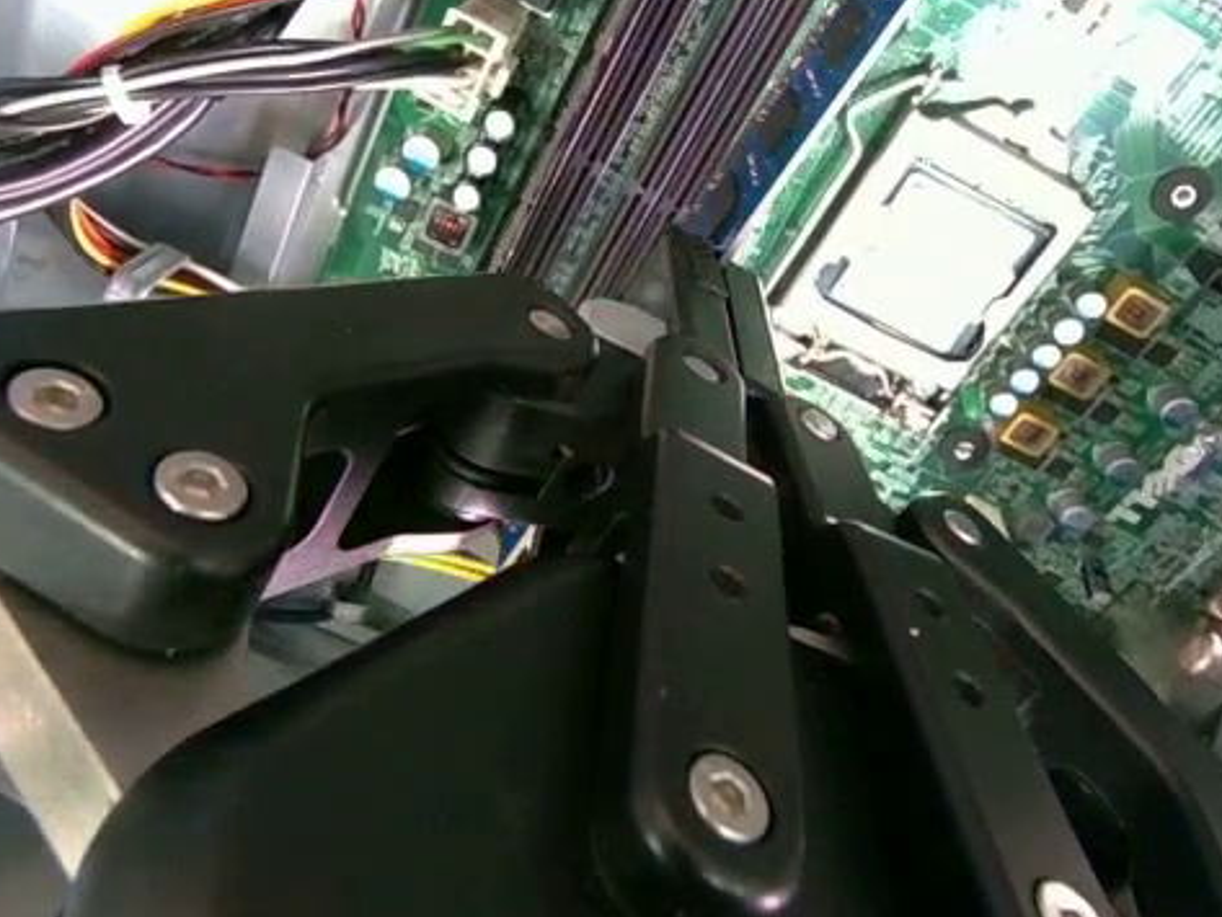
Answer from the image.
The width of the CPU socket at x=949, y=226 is 0.055 m.
